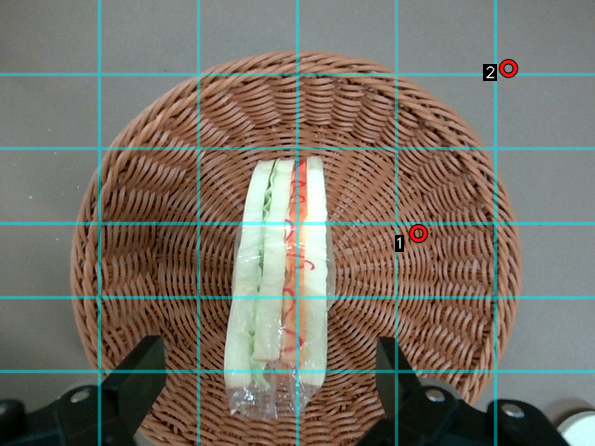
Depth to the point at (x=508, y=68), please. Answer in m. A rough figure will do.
0.28
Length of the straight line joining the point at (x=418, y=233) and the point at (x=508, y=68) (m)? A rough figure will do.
0.15
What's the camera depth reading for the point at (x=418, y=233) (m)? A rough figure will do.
0.28
